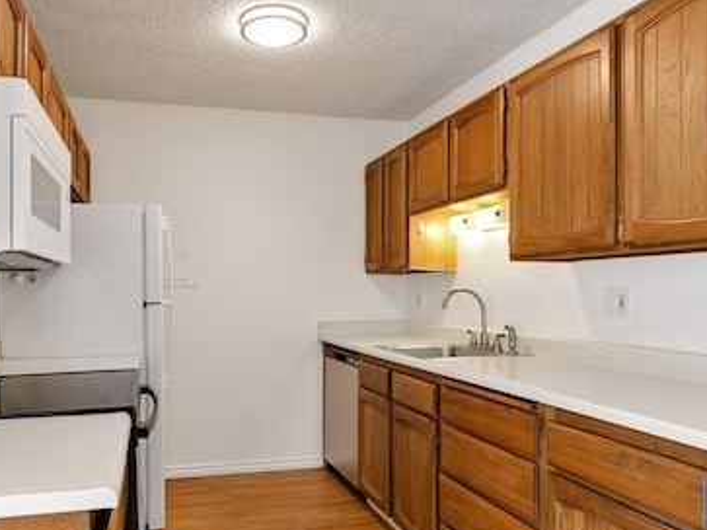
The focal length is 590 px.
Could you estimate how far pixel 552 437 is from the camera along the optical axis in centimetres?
174

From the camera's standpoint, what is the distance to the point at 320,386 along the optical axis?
3789mm

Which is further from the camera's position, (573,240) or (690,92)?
(573,240)

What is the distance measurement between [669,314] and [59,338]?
2389mm

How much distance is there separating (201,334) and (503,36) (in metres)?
2.30

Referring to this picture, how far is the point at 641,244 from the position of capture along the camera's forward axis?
1.84 m

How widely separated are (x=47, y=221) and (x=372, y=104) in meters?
2.46

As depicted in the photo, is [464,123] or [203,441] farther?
[203,441]

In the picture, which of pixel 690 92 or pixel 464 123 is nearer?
pixel 690 92

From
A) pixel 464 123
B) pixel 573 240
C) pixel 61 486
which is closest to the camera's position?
pixel 61 486

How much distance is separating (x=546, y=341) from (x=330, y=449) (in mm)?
1608

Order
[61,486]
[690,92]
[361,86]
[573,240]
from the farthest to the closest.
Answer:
1. [361,86]
2. [573,240]
3. [690,92]
4. [61,486]

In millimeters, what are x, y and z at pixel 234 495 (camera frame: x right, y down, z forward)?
(-670, 1290, 3162)

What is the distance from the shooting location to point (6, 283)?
242 cm

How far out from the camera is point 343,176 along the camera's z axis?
391 cm

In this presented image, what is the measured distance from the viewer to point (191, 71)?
3.01 meters

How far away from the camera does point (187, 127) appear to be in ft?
11.7

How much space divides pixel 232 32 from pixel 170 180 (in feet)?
3.94

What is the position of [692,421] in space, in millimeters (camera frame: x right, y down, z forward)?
(737, 349, 1374)

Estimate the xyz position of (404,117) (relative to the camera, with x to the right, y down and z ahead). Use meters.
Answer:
(0.31, -0.96, 3.96)

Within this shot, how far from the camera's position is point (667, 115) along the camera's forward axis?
1765 mm

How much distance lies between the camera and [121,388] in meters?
1.80

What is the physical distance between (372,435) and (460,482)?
856mm
